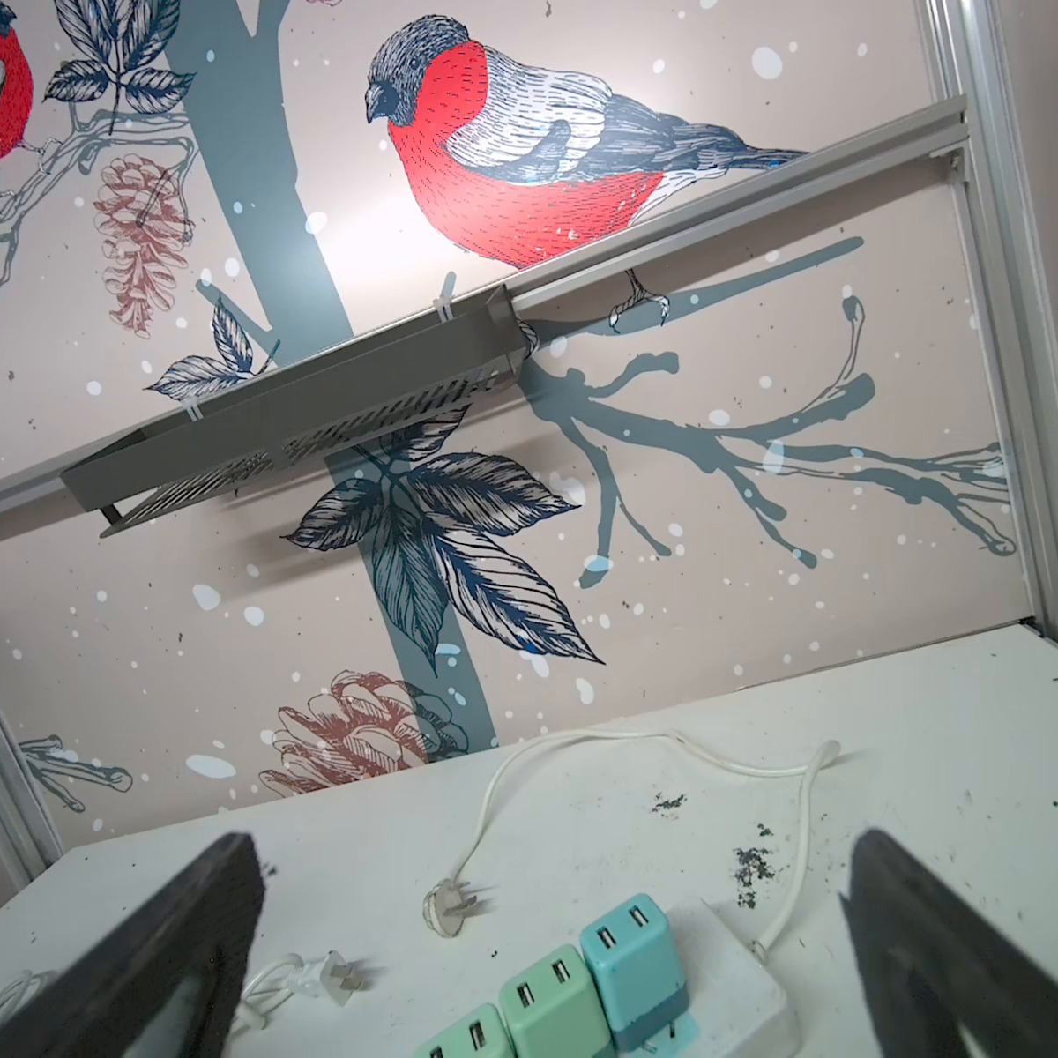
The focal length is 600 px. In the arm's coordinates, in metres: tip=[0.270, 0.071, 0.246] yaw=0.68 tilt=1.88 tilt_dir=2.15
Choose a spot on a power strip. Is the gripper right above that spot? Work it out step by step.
Power strip: at (741, 1019)
Spot straight below the gripper: below the image
Gap right in the image ≈ 0.030 m
Gap up in the image ≈ 0.157 m
Image right, in the arm's axes = (cos(yaw), sin(yaw)) = (cos(0.68), sin(0.68)) = (0.778, 0.629)
Image up, in the arm's axes = (-sin(yaw), cos(yaw)) = (-0.629, 0.778)
Move = gap right · image right + gap up · image up = 0.030 · (0.778, 0.629) + 0.157 · (-0.629, 0.778) = (-0.075, 0.141) m
Target = tip + move = (0.270, 0.071) + (-0.075, 0.141) = (0.195, 0.212) m
Distance to move = √((-0.075)² + 0.141²) = 0.160 m
Lined up (within 0.02 m)? 0.160 ≥ 0.02, so no
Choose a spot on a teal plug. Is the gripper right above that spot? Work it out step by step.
Teal plug: at (636, 972)
Spot straight below the gripper: below the image
Gap right in the image ≈ -0.011 m
Gap up in the image ≈ 0.158 m
Image right, in the arm's axes = (cos(yaw), sin(yaw)) = (cos(0.68), sin(0.68)) = (0.778, 0.629)
Image up, in the arm's axes = (-sin(yaw), cos(yaw)) = (-0.629, 0.778)
Move = gap right · image right + gap up · image up = -0.011 · (0.778, 0.629) + 0.158 · (-0.629, 0.778) = (-0.108, 0.116) m
Target = tip + move = (0.270, 0.071) + (-0.108, 0.116) = (0.162, 0.187) m
Distance to move = √((-0.108)² + 0.116²) = 0.158 m
Lined up (within 0.02 m)? 0.158 ≥ 0.02, so no
